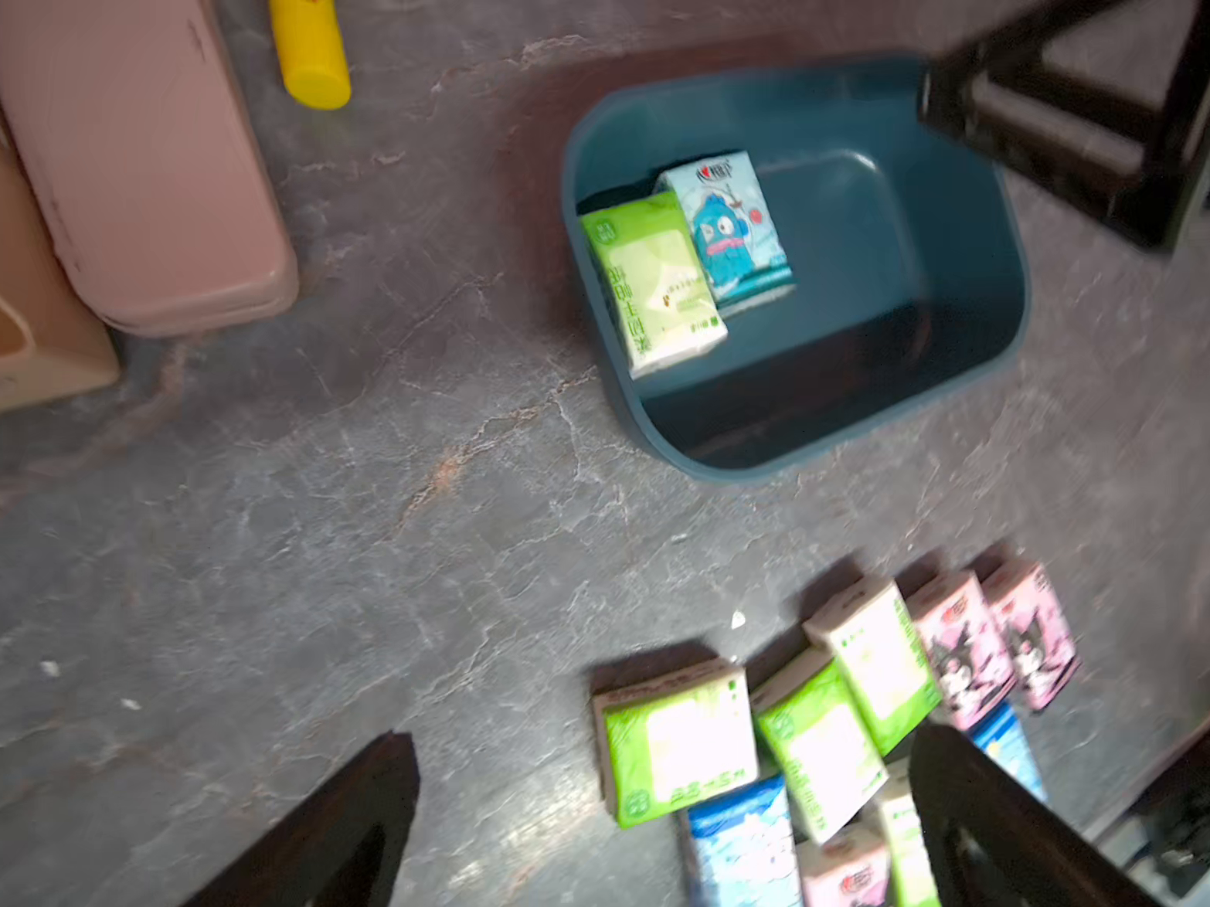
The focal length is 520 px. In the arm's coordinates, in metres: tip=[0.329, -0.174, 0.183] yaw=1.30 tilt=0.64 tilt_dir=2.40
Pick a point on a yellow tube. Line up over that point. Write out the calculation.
Yellow tube: pixel (307, 33)
Spot straight below the gripper: (551, 602)
Error right in the image ≈ -0.108 m
Error up in the image ≈ 0.229 m
Image right, in the arm's axes = (cos(yaw), sin(yaw)) = (cos(1.30), sin(1.30)) = (0.267, 0.964)
Image up, in the arm's axes = (-sin(yaw), cos(yaw)) = (-0.964, 0.267)
Move = error right × image right + error up × image up = -0.108 × (0.267, 0.964) + 0.229 × (-0.964, 0.267) = (-0.250, -0.043) m
Target = tip + move = (0.329, -0.174) + (-0.250, -0.043) = (0.079, -0.217) m
Distance to move = √((-0.250)² + (-0.043)²) = 0.254 m
Lined up already (within 0.02 m)? 0.254 ≥ 0.02, so no
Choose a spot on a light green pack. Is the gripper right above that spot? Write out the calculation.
Light green pack: pixel (673, 326)
Spot straight below the gripper: (551, 602)
Error right in the image ≈ 0.051 m
Error up in the image ≈ 0.125 m
Image right, in the arm's axes = (cos(yaw), sin(yaw)) = (cos(1.30), sin(1.30)) = (0.267, 0.964)
Image up, in the arm's axes = (-sin(yaw), cos(yaw)) = (-0.964, 0.267)
Move = error right × image right + error up × image up = 0.051 × (0.267, 0.964) + 0.125 × (-0.964, 0.267) = (-0.107, 0.083) m
Target = tip + move = (0.329, -0.174) + (-0.107, 0.083) = (0.222, -0.091) m
Distance to move = √((-0.107)² + 0.083²) = 0.135 m
Lined up (within 0.02 m)? 0.135 ≥ 0.02, so no
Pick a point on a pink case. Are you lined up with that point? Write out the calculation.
Pink case: pixel (122, 104)
Spot straight below the gripper: (551, 602)
Error right in the image ≈ -0.163 m
Error up in the image ≈ 0.183 m
Image right, in the arm's axes = (cos(yaw), sin(yaw)) = (cos(1.30), sin(1.30)) = (0.267, 0.964)
Image up, in the arm's axes = (-sin(yaw), cos(yaw)) = (-0.964, 0.267)
Move = error right × image right + error up × image up = -0.163 × (0.267, 0.964) + 0.183 × (-0.964, 0.267) = (-0.220, -0.108) m
Target = tip + move = (0.329, -0.174) + (-0.220, -0.108) = (0.109, -0.282) m
Distance to move = √((-0.220)² + (-0.108)²) = 0.245 m
Lined up (within 0.02 m)? 0.245 ≥ 0.02, so no
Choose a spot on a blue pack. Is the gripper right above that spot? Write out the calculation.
Blue pack: pixel (745, 262)
Spot straight below the gripper: (551, 602)
Error right in the image ≈ 0.090 m
Error up in the image ≈ 0.161 m
Image right, in the arm's axes = (cos(yaw), sin(yaw)) = (cos(1.30), sin(1.30)) = (0.267, 0.964)
Image up, in the arm's axes = (-sin(yaw), cos(yaw)) = (-0.964, 0.267)
Move = error right × image right + error up × image up = 0.090 × (0.267, 0.964) + 0.161 × (-0.964, 0.267) = (-0.131, 0.130) m
Target = tip + move = (0.329, -0.174) + (-0.131, 0.130) = (0.198, -0.044) m
Distance to move = √((-0.131)² + 0.130²) = 0.185 m
Lined up (within 0.02 m)? 0.185 ≥ 0.02, so no
